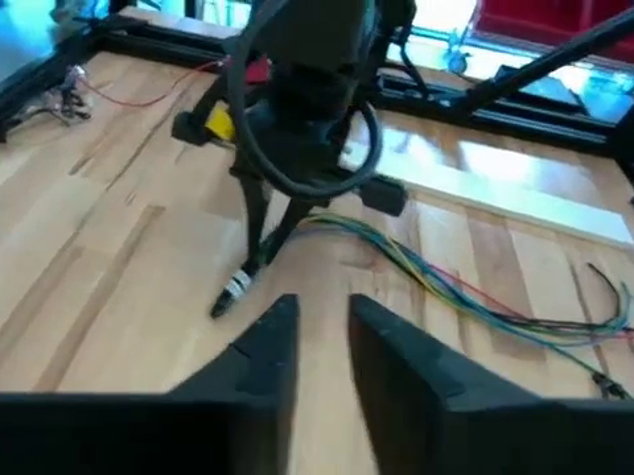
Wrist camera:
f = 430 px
**Question:** Compare the depth of the point at (473, 230) and the point at (116, 34). Which is farther?
**Answer:** point at (116, 34)

**Question:** Compute the depth of the point at (538, 169) in camera coordinates. Answer in centimeters.
**Answer:** 56.6

**Question:** How far does the point at (543, 317) lie from the point of view of this shot? Answer in centimeters.
**Answer:** 38.2

**Question:** The point at (296, 127) closer than the point at (531, 272)? (Y/N)
**Answer:** Y

**Question:** Camera distance of the point at (431, 86)? Answer in centimeters.
**Answer:** 65.2

**Question:** I want to know how far the point at (431, 86) is from the point at (531, 272). Answer in centimeters.
**Answer:** 34.9

**Question:** How far off is the point at (296, 127) from the point at (538, 169)? Answer in centimeters.
**Answer:** 42.4

